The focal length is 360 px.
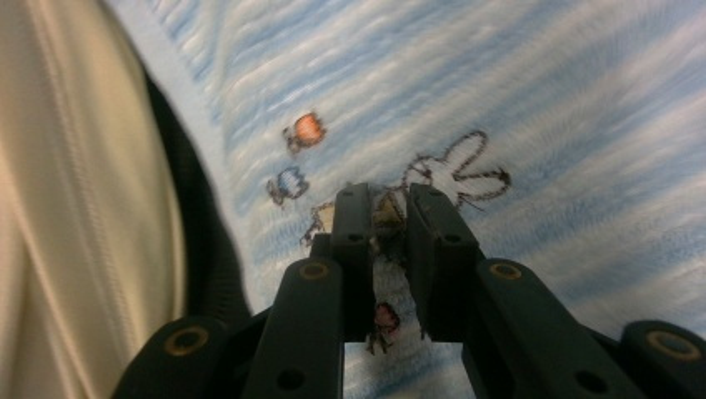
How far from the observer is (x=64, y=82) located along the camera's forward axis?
0.423 ft

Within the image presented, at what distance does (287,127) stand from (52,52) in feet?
0.300

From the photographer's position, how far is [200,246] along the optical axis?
155 millimetres

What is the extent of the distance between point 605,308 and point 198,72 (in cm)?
14.6

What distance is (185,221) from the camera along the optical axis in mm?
154

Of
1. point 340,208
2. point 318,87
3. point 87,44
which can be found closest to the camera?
point 340,208

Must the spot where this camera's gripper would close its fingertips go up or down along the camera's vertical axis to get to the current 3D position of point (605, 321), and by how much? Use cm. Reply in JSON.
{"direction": "down", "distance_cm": 2.6}

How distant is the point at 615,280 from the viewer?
0.313 ft

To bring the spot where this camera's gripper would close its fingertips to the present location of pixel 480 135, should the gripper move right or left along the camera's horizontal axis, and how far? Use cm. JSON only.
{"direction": "right", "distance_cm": 2.7}

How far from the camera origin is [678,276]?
0.092 m

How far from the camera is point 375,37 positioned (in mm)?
102

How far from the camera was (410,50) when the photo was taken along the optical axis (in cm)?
10.2

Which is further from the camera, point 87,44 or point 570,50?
point 87,44

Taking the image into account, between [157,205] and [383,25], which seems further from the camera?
[157,205]

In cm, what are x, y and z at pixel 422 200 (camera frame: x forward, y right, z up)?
(9.2, 1.8, 0.0)

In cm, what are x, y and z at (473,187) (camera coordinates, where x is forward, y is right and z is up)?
(10.2, 3.4, 0.3)

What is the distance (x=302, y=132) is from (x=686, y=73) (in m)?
0.102

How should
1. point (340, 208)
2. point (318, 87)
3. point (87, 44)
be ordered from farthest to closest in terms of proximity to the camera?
1. point (87, 44)
2. point (318, 87)
3. point (340, 208)

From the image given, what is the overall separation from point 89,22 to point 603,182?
18.0cm

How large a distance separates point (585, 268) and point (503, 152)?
0.038m

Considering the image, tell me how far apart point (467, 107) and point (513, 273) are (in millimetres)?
50

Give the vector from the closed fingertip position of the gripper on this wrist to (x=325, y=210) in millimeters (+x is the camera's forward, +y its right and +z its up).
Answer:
(0, -17, 3)

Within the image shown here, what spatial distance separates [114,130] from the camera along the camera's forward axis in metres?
0.136

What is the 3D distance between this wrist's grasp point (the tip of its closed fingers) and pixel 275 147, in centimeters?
4.1

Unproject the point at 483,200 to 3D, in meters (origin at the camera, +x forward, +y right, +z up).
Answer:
(0.101, 0.037, 0.000)

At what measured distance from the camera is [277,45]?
11.1cm
